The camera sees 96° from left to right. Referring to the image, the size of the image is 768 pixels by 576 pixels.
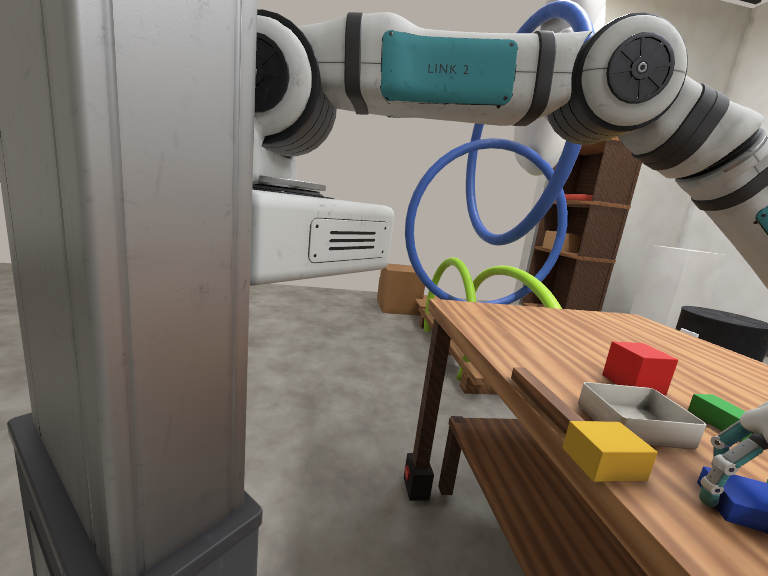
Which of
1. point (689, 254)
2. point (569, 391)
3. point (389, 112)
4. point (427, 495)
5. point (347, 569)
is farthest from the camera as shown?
point (689, 254)

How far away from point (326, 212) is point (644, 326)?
4.901 ft

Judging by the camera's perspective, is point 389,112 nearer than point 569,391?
Yes

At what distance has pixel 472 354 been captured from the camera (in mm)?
941

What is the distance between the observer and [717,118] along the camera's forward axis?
0.334 m

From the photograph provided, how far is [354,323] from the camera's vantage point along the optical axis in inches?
137.13

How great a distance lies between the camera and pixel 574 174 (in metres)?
4.481

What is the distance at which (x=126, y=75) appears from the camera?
176mm

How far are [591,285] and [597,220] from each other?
2.395 feet

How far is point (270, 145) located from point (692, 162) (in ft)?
1.420

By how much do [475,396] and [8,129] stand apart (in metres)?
2.438

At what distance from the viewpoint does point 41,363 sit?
301 mm

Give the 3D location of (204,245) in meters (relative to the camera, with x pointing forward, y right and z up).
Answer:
(0.227, -0.118, 0.028)

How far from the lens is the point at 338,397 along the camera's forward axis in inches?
84.63

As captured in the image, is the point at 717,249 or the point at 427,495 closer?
the point at 427,495

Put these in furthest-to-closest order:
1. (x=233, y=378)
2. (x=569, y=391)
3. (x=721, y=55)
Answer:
1. (x=721, y=55)
2. (x=569, y=391)
3. (x=233, y=378)

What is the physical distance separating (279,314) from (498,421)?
2578mm

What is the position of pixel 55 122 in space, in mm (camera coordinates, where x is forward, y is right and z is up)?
(185, -176, 89)

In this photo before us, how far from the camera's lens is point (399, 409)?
209.9 cm

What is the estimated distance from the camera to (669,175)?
38.1 cm

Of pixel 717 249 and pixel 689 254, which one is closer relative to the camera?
pixel 689 254

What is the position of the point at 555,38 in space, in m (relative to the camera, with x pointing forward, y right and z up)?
(0.327, 0.162, 0.236)

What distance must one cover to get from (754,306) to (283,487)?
568.7 cm
